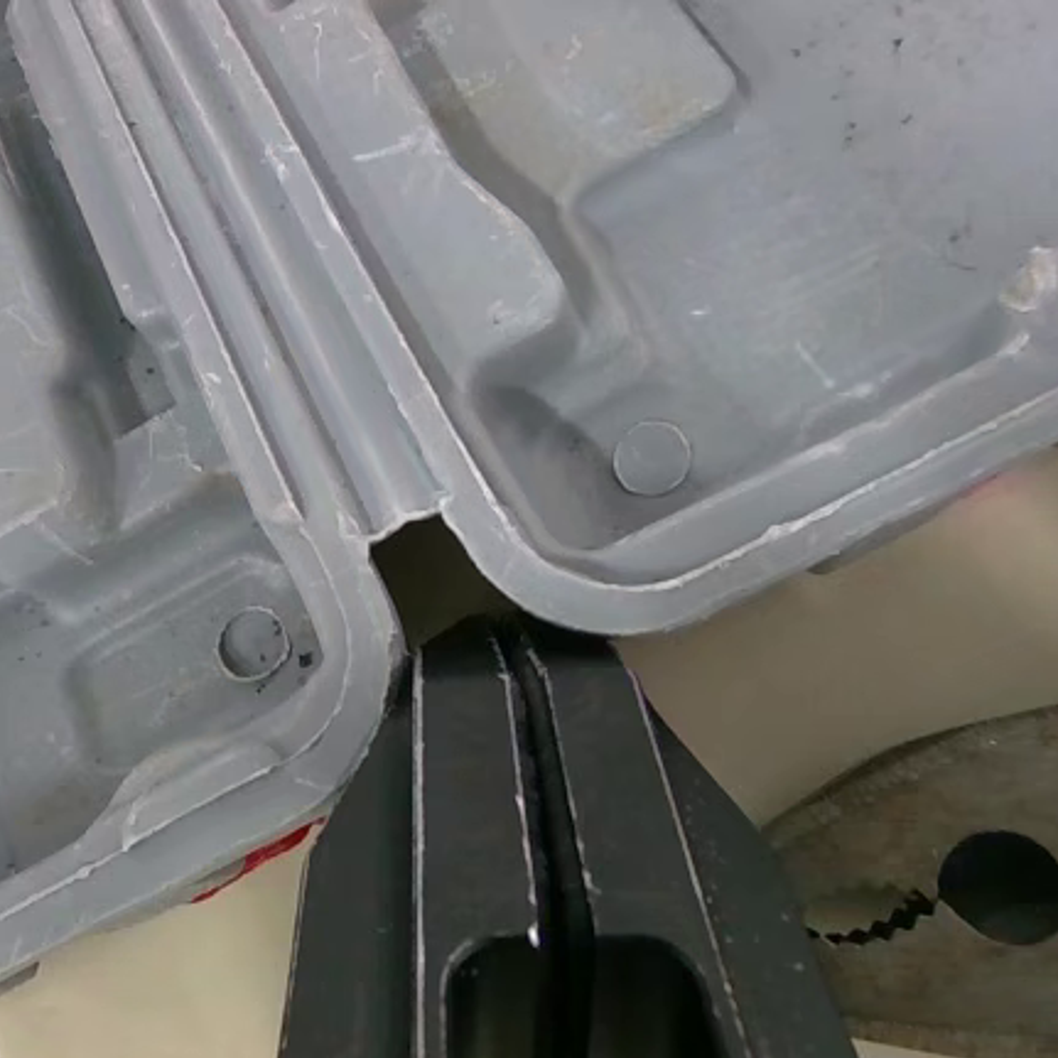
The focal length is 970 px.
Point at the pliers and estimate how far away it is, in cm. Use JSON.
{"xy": [992, 877], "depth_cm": 8.8}
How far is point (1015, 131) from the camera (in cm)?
9.8
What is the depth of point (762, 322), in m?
0.10
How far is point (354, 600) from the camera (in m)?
0.08
